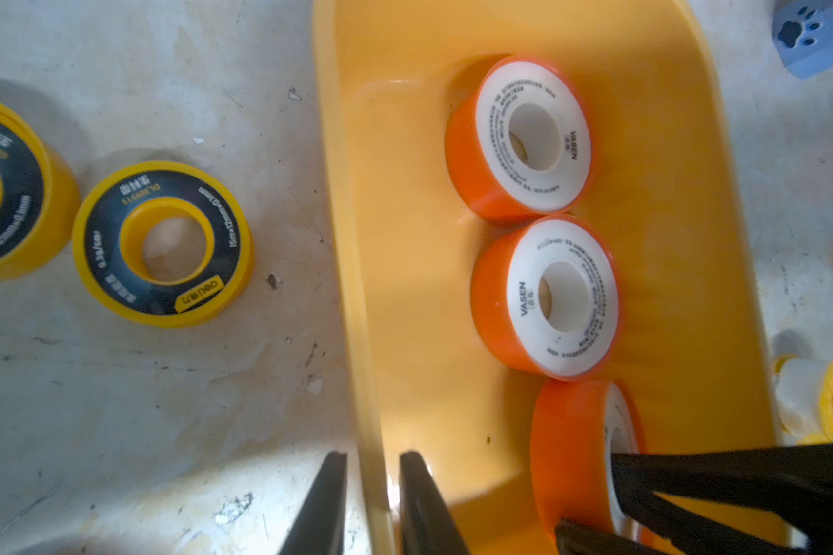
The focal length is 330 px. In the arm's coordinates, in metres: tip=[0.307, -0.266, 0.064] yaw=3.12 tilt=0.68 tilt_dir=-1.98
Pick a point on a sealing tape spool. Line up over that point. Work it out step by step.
Sealing tape spool: at (0, 245)
Spot straight below the gripper: (346, 422)
Offset right in the picture ≈ -0.115 m
Offset up in the picture ≈ 0.062 m
Picture right, in the arm's axes = (cos(yaw), sin(yaw)) = (cos(3.12), sin(3.12)) = (-1.000, 0.022)
Picture up, in the arm's axes = (-sin(yaw), cos(yaw)) = (-0.022, -1.000)
Move = offset right · picture right + offset up · picture up = -0.115 · (-1.000, 0.022) + 0.062 · (-0.022, -1.000) = (0.114, -0.065) m
New position = tip + move = (0.307, -0.266) + (0.114, -0.065) = (0.421, -0.331) m
Length of the move = √(0.114² + (-0.065)²) = 0.131 m
Lined up to begin with (within 0.02 m)? 0.131 ≥ 0.02, so no
